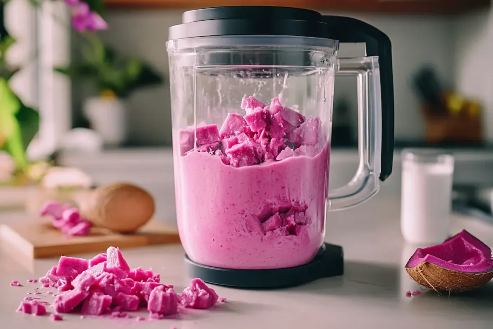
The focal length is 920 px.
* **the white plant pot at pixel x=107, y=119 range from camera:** 2100 mm
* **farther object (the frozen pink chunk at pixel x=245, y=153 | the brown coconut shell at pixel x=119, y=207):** the brown coconut shell
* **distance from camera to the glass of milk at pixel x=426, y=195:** 1030 mm
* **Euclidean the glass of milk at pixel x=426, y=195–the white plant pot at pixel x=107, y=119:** 1198 mm
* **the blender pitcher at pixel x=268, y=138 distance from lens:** 809 mm
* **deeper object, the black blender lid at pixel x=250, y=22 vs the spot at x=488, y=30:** the spot at x=488, y=30
